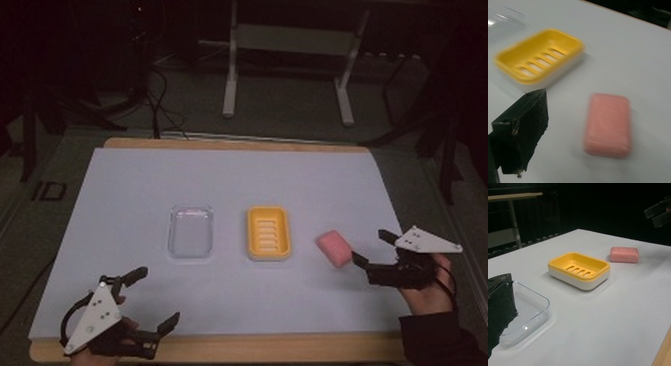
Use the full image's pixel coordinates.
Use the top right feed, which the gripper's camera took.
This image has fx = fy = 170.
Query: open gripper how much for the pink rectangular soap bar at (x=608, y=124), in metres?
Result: 0.05
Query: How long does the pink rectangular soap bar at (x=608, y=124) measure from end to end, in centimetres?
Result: 7
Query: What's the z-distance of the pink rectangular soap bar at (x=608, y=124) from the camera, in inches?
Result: 7
